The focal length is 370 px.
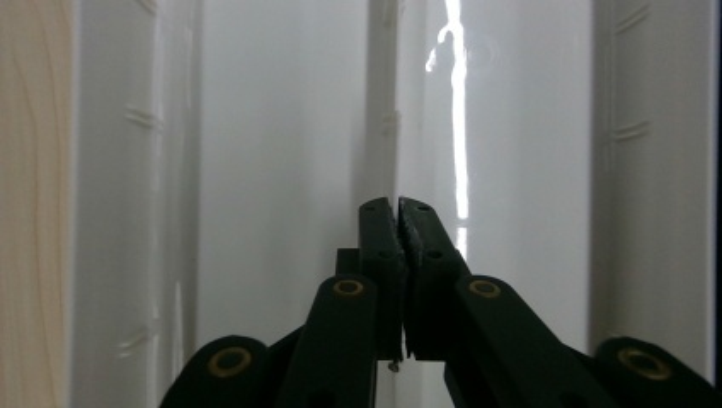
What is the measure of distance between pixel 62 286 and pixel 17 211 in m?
0.057

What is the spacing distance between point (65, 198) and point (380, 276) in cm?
26.1

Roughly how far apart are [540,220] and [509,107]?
0.062 m

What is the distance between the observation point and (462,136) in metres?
0.195

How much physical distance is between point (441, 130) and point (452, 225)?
5.0 centimetres

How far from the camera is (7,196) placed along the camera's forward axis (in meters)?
0.243

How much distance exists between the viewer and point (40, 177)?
0.798 feet

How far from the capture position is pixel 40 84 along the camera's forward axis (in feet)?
0.785

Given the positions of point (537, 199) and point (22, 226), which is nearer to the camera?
point (537, 199)

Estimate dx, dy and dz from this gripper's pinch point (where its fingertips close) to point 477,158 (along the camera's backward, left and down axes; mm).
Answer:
(-82, -52, -31)

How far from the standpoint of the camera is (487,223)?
195mm

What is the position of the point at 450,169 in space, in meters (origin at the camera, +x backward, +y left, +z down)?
(-0.194, -0.047, -0.019)

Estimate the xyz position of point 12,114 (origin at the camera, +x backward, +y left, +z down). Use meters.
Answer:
(-0.240, 0.228, -0.059)

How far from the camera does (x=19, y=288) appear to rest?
247 millimetres

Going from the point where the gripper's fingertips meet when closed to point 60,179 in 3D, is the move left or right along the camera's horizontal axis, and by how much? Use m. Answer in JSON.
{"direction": "left", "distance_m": 0.210}

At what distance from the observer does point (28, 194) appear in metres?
0.244

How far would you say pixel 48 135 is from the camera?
0.241 m

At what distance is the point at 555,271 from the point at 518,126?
3.16 inches

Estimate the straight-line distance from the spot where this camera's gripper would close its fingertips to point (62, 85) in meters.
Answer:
0.256

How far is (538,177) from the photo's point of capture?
0.647 ft

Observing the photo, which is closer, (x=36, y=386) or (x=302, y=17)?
(x=302, y=17)

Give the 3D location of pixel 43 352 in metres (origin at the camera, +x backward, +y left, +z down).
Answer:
(-0.250, 0.217, 0.101)

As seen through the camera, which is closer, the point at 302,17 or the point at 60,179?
the point at 302,17

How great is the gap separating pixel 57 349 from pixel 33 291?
4.3 centimetres

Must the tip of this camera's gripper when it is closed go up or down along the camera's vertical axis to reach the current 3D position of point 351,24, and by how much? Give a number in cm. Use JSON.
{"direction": "up", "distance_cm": 10.2}
